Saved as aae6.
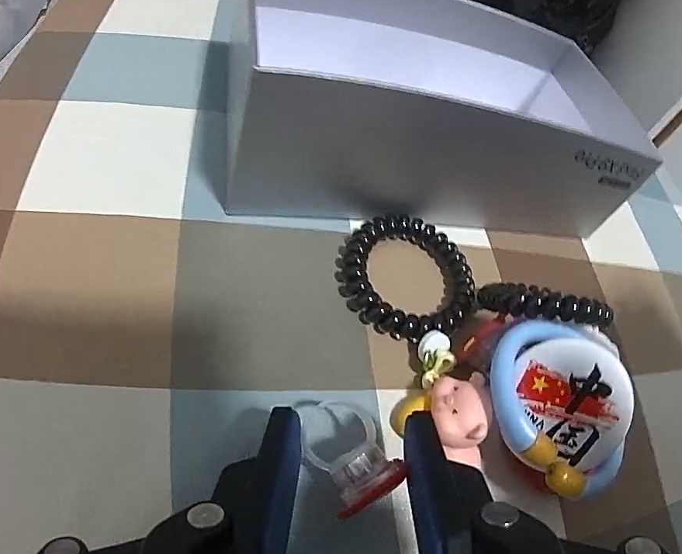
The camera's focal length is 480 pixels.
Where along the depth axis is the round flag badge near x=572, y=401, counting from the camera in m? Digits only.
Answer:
0.124
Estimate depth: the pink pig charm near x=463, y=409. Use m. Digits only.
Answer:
0.130
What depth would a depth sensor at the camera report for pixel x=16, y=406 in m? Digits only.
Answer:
0.111
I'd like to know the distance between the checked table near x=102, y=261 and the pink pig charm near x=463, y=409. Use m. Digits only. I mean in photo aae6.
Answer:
0.122
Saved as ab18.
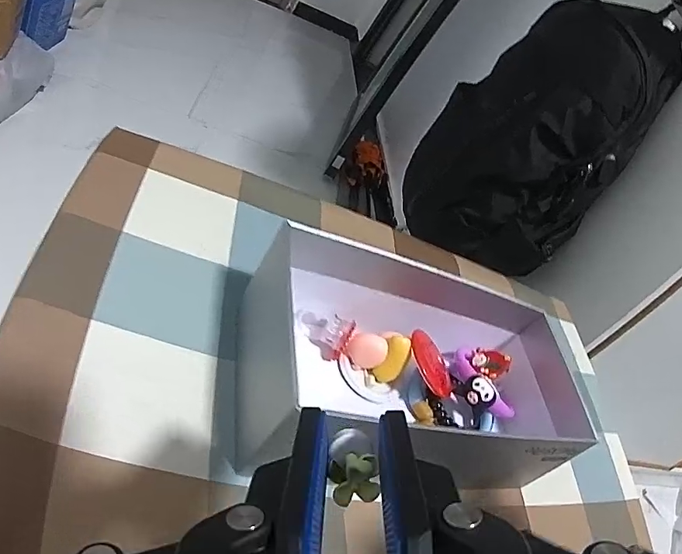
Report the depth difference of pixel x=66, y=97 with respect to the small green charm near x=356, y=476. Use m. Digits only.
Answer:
0.832
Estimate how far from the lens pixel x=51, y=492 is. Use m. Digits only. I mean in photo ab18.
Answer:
0.140
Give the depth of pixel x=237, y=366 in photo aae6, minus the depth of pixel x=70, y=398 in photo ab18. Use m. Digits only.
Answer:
-0.030
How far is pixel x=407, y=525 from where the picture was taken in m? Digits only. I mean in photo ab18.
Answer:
0.073
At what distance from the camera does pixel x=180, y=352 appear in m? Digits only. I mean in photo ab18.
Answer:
0.213
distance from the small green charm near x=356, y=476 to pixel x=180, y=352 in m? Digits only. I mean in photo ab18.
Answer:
0.128
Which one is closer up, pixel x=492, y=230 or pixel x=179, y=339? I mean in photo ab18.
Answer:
pixel x=179, y=339
